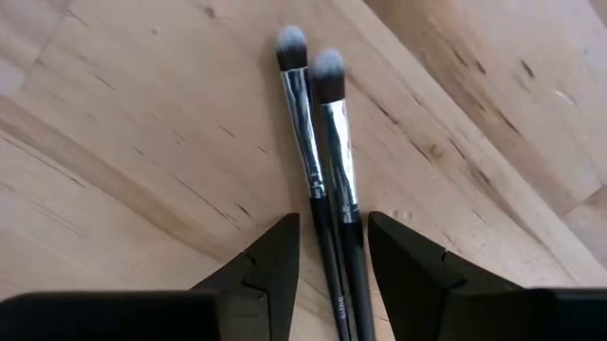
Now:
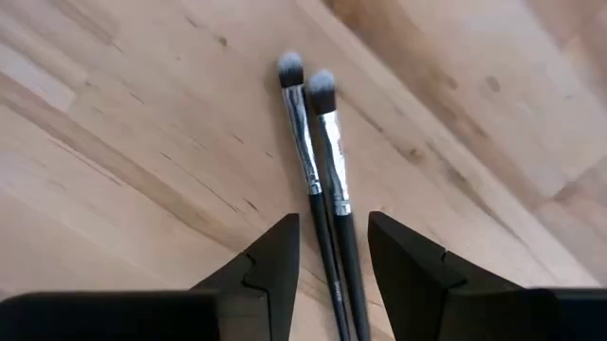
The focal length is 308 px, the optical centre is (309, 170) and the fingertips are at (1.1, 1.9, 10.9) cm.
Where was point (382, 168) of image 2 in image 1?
[396, 166]
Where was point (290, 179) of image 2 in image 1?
[289, 178]
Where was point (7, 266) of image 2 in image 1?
out of view
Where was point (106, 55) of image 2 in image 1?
[63, 27]
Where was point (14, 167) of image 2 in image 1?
out of view
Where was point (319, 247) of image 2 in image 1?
[321, 257]
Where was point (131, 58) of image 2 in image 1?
[95, 30]
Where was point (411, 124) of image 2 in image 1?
[431, 116]
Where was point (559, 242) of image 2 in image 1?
[587, 249]
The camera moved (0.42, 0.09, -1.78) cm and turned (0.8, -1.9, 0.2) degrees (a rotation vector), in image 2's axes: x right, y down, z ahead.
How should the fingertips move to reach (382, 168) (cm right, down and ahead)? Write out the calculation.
Match in image 1: (396, 166)
Lens distortion: small
Corrected for the turn = (396, 166) rotated by (-0.8, 1.9, -0.2) degrees = (407, 170)
Parallax in x = 407 − 382 = 25 px
Pixels from centre = 407 − 309 = 98 px
Depth = (focal length × move right − pixels from centre × move ahead) / parallax = (308 × 0.42 − 98 × (-1.78)) / 25 = (129.36 − (-174.44)) / 25 = 303.8 / 25 = 12.2 cm
Right of the camera = (x − centre x) × depth / focal length = (382 − 309) × 12.2 / 308 = 2.9 cm
Down from the camera = (y − centre y) × depth / focal length = (168 − 170) × 12.2 / 308 = -0.1 cm
Offset = (right, down, depth) − fingertips = (2.9, -0.1, 12.2) − (1.1, 1.9, 10.9) = (1.8, -2.0, 1.3) cm
Between the fingers? no
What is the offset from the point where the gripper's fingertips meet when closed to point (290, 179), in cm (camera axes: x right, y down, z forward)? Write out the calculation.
Match in image 1: (289, 178)
Lens distortion: small
Corrected for the turn = (289, 178) rotated by (-0.8, 1.9, -0.2) degrees = (299, 182)
Parallax in x = 299 − 290 = 9 px, too small to triangulate
Depth by eye ≈ 12.0 cm
Right of the camera = (x − centre x) × depth / focal length = (290 − 309) × 12.0 / 308 = -0.7 cm
Down from the camera = (y − centre y) × depth / focal length = (179 − 170) × 12.0 / 308 = 0.4 cm
Offset = (right, down, depth) − fingertips = (-0.7, 0.4, 12.0) − (1.1, 1.9, 10.9) = (-1.8, -1.5, 1.1) cm
Between the fingers? no
